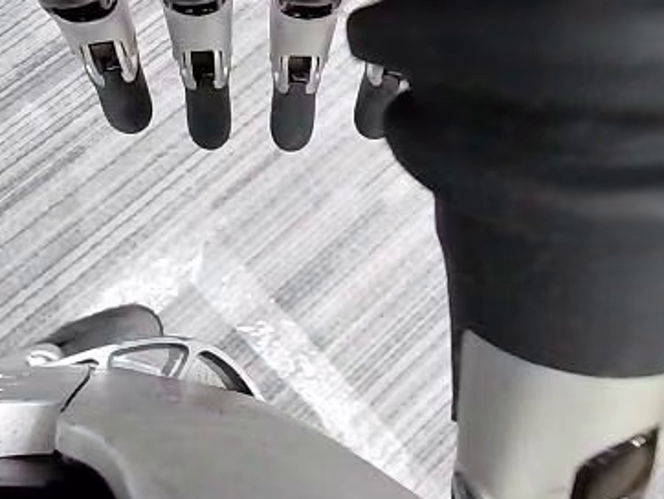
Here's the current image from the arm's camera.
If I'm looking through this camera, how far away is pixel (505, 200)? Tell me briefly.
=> Maybe 6.5 centimeters.
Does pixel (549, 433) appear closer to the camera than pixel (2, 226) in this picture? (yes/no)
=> yes
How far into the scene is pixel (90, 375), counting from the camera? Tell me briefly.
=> That's 22.8 centimeters.
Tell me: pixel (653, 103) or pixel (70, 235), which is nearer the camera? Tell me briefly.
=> Closer: pixel (653, 103)
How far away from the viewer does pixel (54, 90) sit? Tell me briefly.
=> Approximately 54.1 centimeters.
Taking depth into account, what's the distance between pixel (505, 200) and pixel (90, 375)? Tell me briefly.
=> 21.3 centimeters or so.
